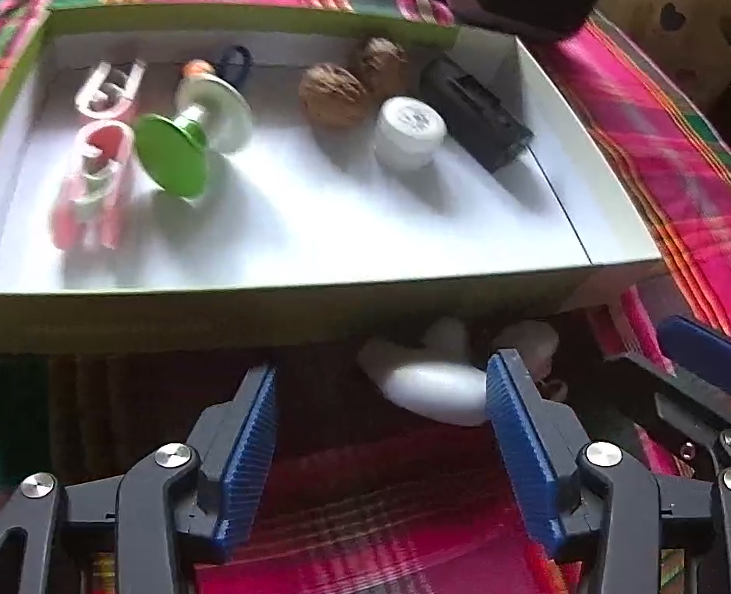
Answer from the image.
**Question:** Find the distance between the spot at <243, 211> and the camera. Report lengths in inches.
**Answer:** The camera is 6.5 in from the spot at <243, 211>.

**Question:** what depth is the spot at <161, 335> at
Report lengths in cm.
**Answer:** Around 12.2 cm.

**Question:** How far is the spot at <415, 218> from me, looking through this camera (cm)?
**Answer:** That's 18.5 cm.

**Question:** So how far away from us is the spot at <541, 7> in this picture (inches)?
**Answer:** 10.8 in or so.

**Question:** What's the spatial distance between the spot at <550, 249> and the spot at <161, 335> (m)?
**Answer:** Just about 0.156 m.

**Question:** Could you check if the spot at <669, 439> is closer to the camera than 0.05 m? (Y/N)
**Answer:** N

